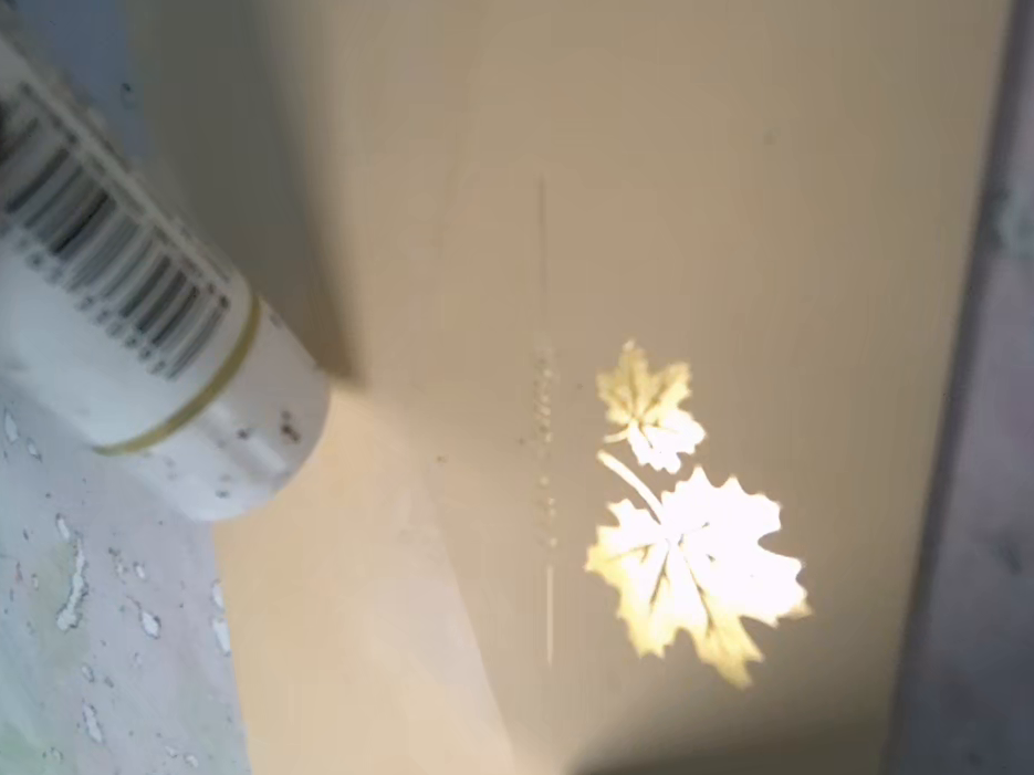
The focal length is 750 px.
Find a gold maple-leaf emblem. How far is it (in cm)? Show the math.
Position in the image: (643, 395)
Edges: (598, 389), (704, 429)
Apparent size = sqrt((704 - 598)**2 + (429 - 389)**2) = 113 px
Actual size ~ 1.1 cm
Depth = focal length * actual size / apparent size = 750 * 1.1 / 113 = 7.3 cm
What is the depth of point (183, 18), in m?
0.10
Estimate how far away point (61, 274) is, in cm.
6.6
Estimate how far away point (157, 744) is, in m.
0.18
